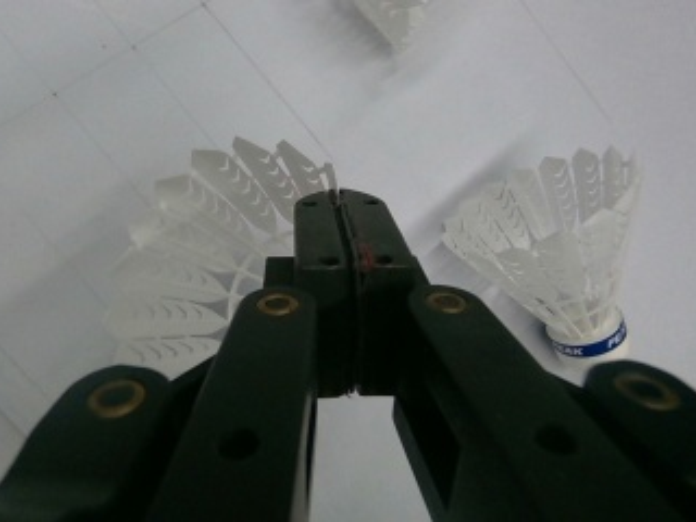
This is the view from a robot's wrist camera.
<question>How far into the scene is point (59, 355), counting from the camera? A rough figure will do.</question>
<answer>That's 5 inches.</answer>
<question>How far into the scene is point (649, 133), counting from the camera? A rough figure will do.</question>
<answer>That's 9 inches.</answer>
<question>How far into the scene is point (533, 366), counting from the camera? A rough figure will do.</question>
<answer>That's 3 inches.</answer>
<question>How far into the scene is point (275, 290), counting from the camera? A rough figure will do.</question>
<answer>That's 3 inches.</answer>
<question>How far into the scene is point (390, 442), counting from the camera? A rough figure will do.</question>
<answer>That's 7 inches.</answer>
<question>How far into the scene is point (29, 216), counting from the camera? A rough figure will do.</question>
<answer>That's 5 inches.</answer>
